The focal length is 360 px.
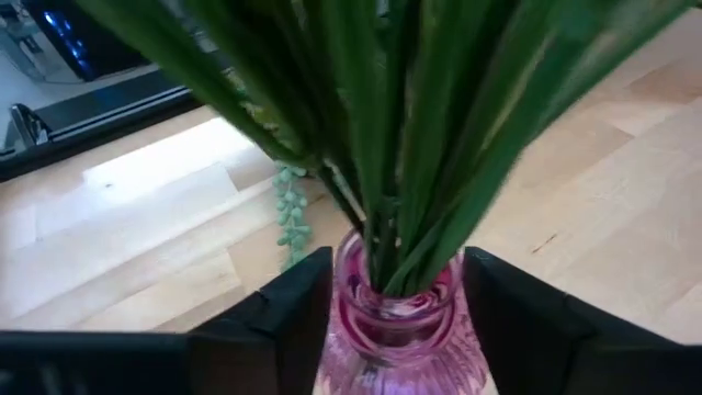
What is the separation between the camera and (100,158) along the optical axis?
327 millimetres

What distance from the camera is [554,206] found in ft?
0.814

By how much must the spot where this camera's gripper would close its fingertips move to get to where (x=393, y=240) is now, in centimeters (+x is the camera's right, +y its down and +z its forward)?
(-0.1, -0.9, -2.4)

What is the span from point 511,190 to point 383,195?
0.213 meters

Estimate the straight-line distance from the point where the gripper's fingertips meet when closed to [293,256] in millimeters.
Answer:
133

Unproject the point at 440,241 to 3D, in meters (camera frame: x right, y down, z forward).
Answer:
(0.020, 0.009, 0.083)

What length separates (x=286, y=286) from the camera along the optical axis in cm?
7.5

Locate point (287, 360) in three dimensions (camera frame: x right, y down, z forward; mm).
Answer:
(-11, 28, 61)

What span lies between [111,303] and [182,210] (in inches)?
3.15

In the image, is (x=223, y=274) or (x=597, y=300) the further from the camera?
(x=223, y=274)

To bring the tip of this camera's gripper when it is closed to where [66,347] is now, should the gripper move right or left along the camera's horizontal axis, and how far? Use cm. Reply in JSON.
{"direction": "left", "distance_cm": 3.8}

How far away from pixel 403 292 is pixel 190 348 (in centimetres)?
6.8

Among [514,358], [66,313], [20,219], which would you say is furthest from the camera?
[20,219]

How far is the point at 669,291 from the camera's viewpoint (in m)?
0.202

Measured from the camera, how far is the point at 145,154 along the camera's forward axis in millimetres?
326

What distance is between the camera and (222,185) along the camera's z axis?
11.40 inches

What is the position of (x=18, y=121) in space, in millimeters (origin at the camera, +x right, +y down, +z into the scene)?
(-322, -77, 337)

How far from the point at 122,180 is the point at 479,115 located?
1.075 ft

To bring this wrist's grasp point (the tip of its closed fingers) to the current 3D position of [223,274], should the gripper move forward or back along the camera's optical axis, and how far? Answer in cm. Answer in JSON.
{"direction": "forward", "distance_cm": 12.5}

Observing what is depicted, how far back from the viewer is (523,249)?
0.748 feet

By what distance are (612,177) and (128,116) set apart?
1.400 feet

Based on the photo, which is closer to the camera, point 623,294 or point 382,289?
point 382,289

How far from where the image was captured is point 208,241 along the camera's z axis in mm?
254

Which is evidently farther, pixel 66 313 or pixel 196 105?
pixel 196 105

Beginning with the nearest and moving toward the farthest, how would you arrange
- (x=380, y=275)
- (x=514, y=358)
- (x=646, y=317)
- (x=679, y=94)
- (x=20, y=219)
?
(x=514, y=358) → (x=380, y=275) → (x=646, y=317) → (x=20, y=219) → (x=679, y=94)

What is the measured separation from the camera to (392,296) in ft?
0.318
